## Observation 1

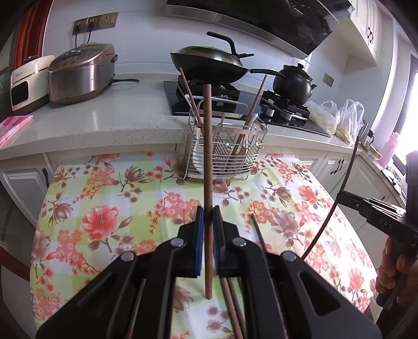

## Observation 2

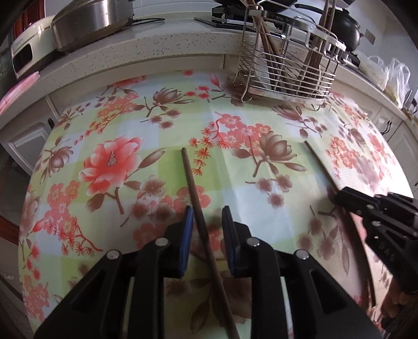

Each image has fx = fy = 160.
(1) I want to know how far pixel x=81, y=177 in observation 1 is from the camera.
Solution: 29.6 centimetres
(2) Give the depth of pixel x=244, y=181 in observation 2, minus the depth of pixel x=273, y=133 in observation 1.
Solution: -28.9 centimetres
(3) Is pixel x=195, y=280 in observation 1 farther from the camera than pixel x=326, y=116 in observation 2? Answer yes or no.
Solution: No
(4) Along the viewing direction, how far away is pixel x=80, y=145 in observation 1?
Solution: 27.9 centimetres
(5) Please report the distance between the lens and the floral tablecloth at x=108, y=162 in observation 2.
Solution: 15.8 centimetres
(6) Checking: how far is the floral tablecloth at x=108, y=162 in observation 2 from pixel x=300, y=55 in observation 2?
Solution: 35.4 centimetres
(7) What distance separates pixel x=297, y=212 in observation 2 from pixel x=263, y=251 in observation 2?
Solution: 8.9 centimetres
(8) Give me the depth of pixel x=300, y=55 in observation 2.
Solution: 21.0 centimetres
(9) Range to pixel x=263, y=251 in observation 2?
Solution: 7.0 centimetres
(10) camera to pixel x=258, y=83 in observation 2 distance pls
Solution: 20.5 centimetres
